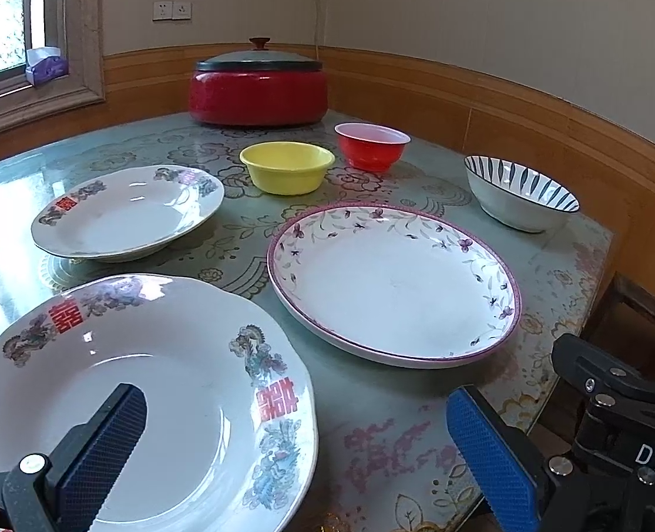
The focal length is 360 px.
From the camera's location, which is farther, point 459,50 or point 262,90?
point 459,50

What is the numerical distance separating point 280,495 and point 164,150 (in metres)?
0.605

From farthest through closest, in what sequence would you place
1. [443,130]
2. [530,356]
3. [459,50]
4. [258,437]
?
[443,130] > [459,50] > [530,356] > [258,437]

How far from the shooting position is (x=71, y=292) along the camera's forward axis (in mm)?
196

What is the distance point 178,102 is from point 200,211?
1326 millimetres

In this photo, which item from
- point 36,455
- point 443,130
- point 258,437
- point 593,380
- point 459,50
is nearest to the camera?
point 36,455

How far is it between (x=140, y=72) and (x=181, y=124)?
780mm

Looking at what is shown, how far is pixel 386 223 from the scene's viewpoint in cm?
36.9

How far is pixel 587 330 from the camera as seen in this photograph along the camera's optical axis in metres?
0.958

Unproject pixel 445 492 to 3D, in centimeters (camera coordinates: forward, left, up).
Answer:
(16.1, -6.8, -12.3)

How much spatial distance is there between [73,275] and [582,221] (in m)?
0.733

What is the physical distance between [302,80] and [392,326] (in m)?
0.620

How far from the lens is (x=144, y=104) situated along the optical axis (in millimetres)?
1259

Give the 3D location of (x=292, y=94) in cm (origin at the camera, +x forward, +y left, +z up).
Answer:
(68.8, 6.7, 35.7)

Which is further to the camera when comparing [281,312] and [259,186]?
[259,186]

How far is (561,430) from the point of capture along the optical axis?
1020mm

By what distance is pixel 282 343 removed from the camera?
18.9cm

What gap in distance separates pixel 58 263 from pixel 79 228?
48 millimetres

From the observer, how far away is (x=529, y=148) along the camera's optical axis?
115.2cm

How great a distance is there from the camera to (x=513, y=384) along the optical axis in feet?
0.751

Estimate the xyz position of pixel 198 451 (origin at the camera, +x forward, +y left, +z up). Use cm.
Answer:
(15.8, 6.4, -9.5)

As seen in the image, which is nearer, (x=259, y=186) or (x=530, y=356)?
(x=530, y=356)

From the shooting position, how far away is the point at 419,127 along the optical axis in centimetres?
149.3
